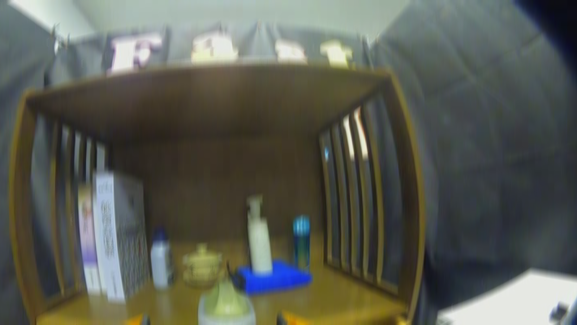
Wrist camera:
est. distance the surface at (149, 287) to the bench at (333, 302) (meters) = 0.35
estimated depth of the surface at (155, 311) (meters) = 0.30
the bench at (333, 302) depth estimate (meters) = 0.36
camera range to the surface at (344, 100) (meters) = 0.48
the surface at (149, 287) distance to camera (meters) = 0.41
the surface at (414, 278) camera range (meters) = 0.31
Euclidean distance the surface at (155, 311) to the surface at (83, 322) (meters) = 0.12
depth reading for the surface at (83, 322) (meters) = 0.21
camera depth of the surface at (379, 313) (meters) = 0.31
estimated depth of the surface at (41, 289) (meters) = 0.21
